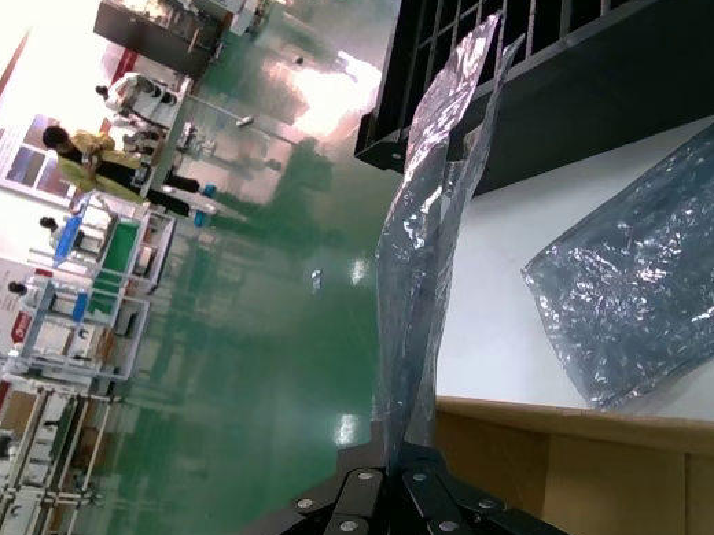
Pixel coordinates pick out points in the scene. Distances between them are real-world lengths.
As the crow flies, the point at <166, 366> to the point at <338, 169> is 2.86 meters.
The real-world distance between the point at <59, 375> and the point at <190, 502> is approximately 3.27 meters.
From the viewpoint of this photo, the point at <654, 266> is 0.44 meters away.
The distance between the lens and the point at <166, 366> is 4.96 meters.
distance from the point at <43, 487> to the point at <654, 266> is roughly 6.46 meters
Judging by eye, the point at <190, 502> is 3.41 meters from the camera.
